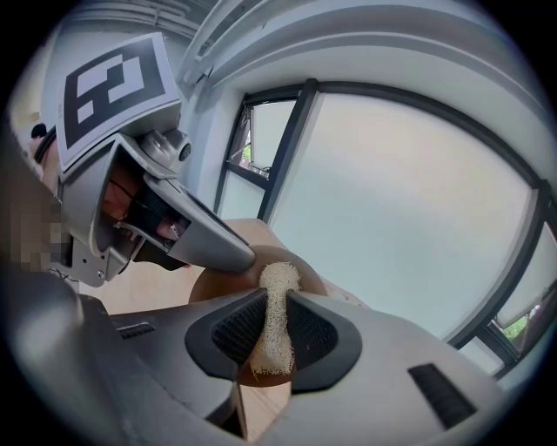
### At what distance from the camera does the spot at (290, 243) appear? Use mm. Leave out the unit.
1015

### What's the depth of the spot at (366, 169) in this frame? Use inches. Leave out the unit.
24.6

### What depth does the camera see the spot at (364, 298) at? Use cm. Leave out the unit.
65.9

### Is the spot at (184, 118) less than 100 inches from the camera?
yes

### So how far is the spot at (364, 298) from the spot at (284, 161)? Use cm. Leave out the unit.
105.5

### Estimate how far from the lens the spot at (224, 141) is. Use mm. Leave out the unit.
1331

